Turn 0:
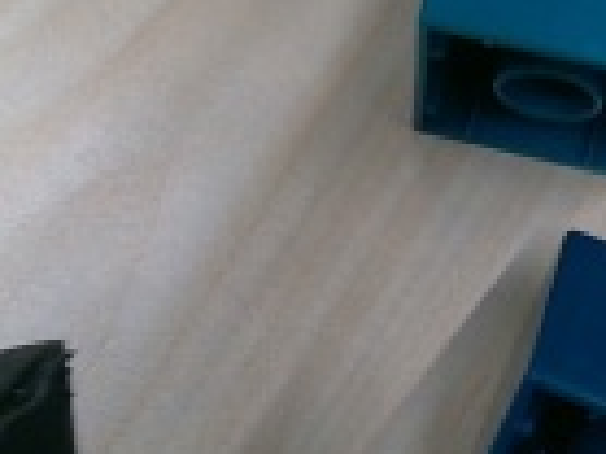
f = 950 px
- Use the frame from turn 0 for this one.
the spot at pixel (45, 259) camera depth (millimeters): 131
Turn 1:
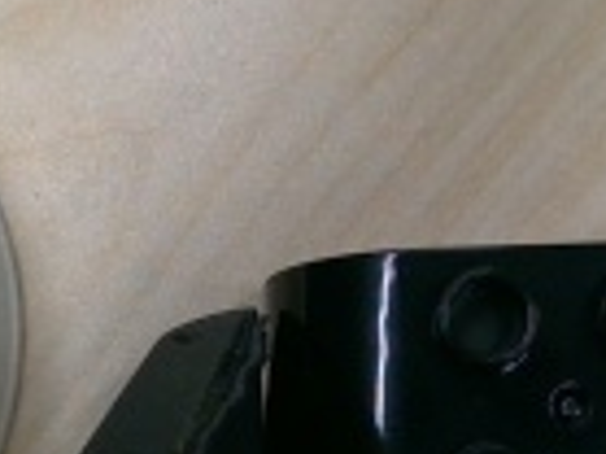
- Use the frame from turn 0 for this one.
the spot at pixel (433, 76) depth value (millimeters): 114
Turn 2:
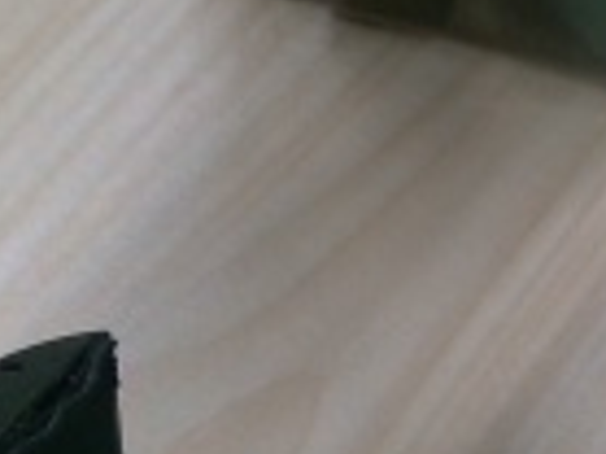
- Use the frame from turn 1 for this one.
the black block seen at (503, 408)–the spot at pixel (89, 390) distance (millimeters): 54
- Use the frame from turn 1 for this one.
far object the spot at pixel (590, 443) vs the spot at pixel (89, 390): spot at pixel (89, 390)
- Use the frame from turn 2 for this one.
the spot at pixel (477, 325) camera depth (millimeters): 171
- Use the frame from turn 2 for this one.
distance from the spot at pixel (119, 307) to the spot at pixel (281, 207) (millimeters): 35
